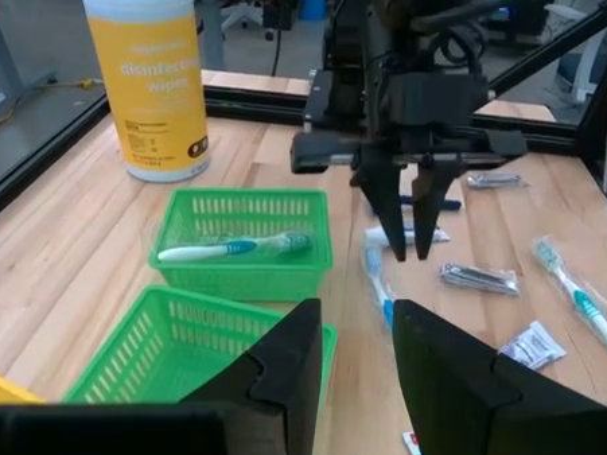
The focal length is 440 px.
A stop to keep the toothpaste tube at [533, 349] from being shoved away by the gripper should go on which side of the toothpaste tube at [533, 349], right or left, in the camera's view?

right

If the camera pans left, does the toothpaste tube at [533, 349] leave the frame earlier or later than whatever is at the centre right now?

earlier

